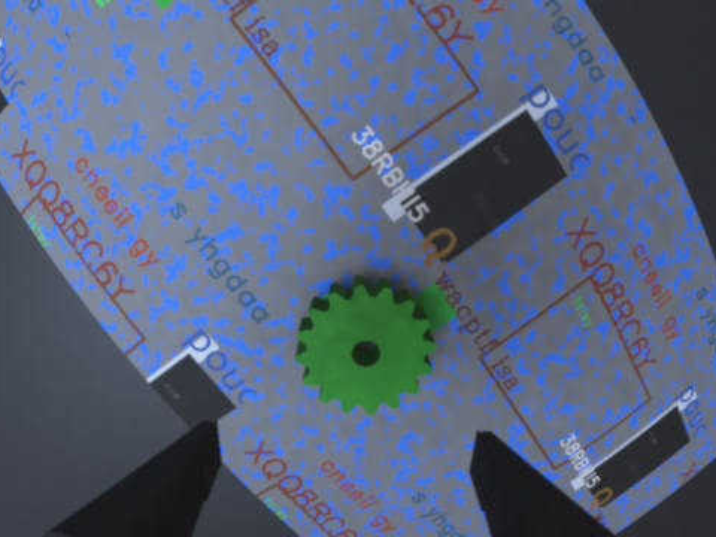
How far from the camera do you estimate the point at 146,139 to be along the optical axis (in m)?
0.183

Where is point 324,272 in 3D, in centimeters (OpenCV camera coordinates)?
(-1.3, 0.1, 19.8)

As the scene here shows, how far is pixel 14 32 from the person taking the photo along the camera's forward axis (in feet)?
0.552

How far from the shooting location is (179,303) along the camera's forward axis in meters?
0.200

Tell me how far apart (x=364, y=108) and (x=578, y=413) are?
6.77 inches

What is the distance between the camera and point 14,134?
0.180 metres

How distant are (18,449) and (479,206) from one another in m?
0.270

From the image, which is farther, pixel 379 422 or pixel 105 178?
pixel 379 422

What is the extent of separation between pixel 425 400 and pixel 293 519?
9.4cm

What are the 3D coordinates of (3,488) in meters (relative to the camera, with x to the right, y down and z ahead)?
(-0.213, 0.133, 0.225)

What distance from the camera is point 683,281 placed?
204 mm

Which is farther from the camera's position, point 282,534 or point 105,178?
point 282,534

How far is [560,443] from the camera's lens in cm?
22.2

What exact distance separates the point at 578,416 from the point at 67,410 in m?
0.253

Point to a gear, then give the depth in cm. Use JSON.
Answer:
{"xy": [370, 366], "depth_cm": 19.1}

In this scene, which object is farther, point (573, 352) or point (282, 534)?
point (282, 534)

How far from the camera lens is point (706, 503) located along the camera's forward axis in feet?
0.794

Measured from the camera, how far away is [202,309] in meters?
0.201
